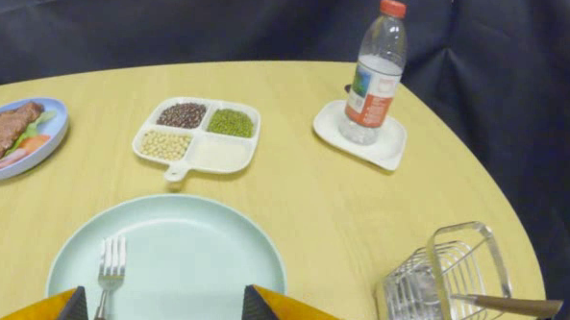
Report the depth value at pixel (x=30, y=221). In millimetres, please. 253 millimetres
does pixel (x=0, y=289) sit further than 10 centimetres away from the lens yes
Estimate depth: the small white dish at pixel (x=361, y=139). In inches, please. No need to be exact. 18 inches
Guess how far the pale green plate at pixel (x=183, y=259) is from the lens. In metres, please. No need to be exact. 0.26 metres
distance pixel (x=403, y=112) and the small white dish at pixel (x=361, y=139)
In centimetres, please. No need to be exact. 17 centimetres
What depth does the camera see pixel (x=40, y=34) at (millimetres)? 534 millimetres
